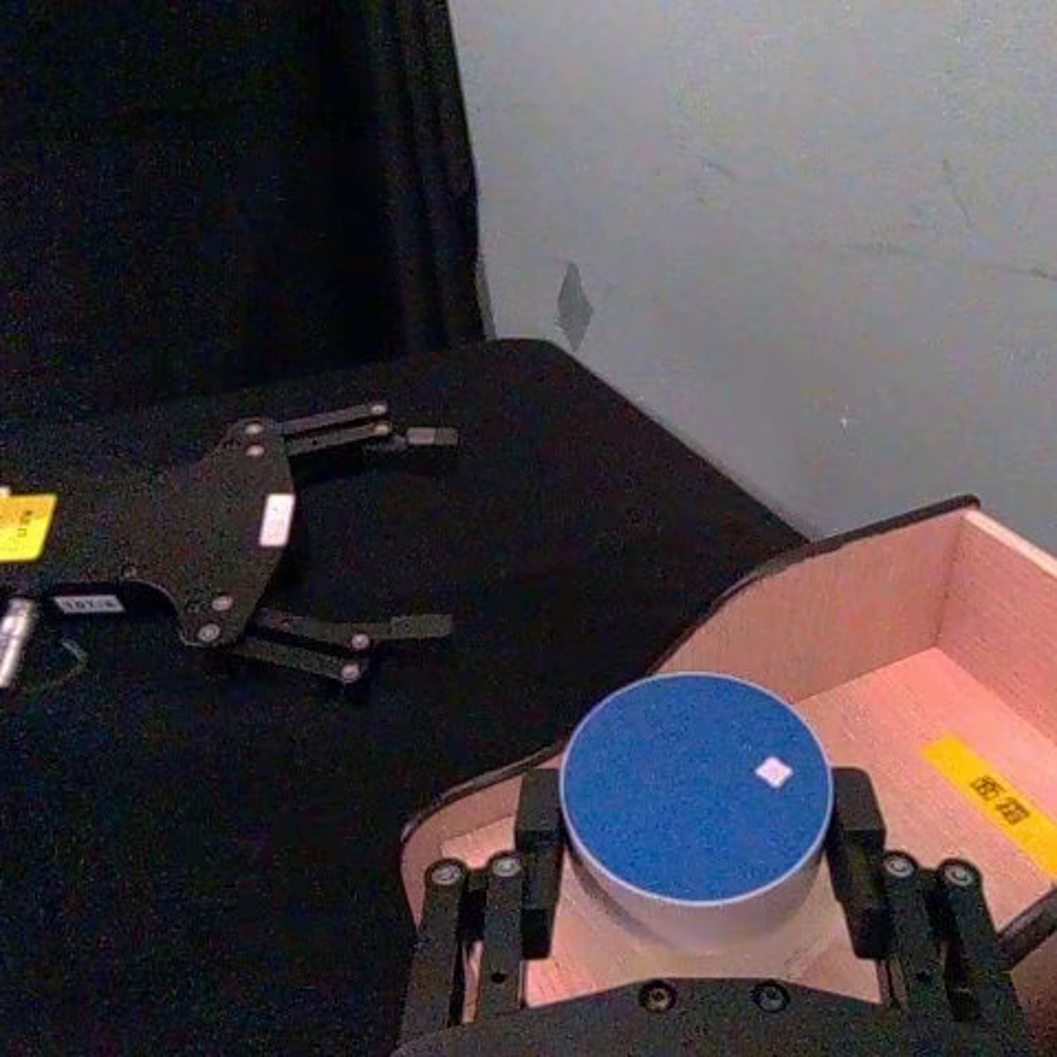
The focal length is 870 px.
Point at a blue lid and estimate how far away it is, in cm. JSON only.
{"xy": [696, 780], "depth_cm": 15.0}
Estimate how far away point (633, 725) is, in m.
0.16
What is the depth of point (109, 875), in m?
0.32
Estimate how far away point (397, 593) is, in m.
0.46
